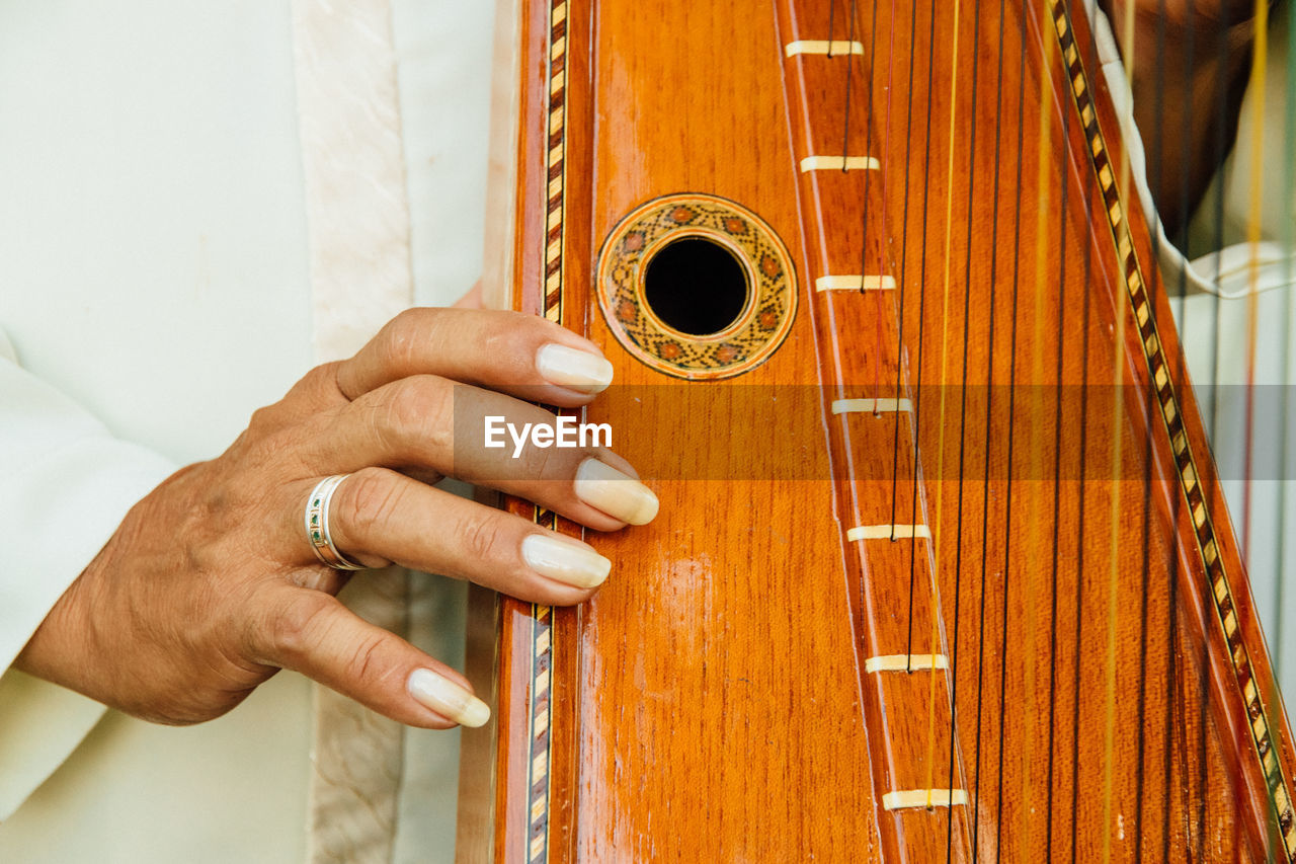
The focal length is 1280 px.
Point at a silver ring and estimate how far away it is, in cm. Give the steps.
Position in the image: (322, 525)
Edge pixels: (320, 480), (333, 568)
Apparent span = sqrt((333 - 320)^2 + (568 - 480)^2) = 89 px
True span ≈ 2.1 cm
Depth = focal length * true span / apparent span = 1280 * 2.1 / 89 = 30.2 cm
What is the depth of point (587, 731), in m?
0.28
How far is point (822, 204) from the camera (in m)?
0.32
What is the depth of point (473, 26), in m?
0.42
